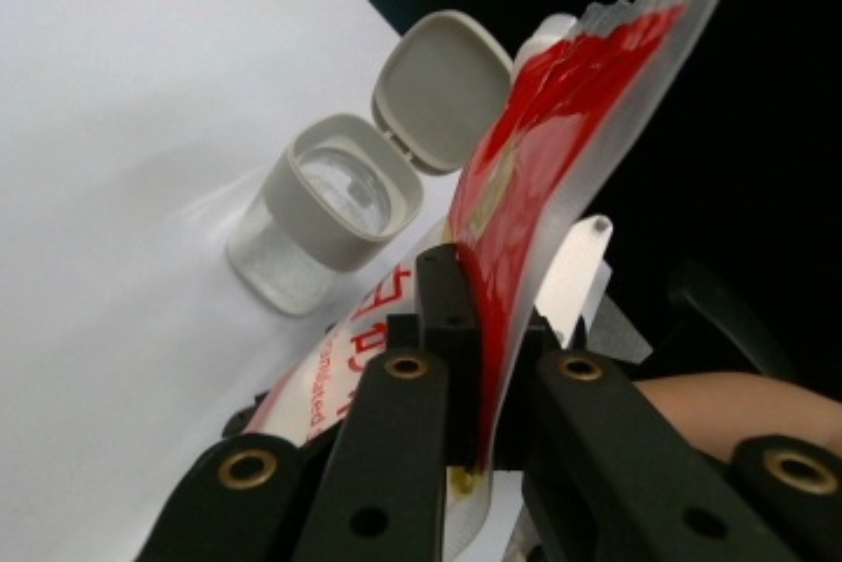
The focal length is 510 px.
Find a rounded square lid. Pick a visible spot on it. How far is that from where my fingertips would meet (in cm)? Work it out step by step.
Where the fingertips would meet: pixel (455, 310), depth ≈ 11.2 cm
Rounded square lid: pixel (440, 87), depth ≈ 28.5 cm
Ahead = object depth − fingertip depth = 28.5 − 11.2 = 17.3 cm
Right of the fingertips ≈ 0.8 cm
Down from the fingertips ≈ -11.5 cm
Straight-line distance = √(ahead² + right² + down²) = √(17.3² + 0.8² + (-11.5)²) = 20.8 cm
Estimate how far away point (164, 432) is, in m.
0.254
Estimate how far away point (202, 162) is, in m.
0.340
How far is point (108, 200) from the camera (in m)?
0.292
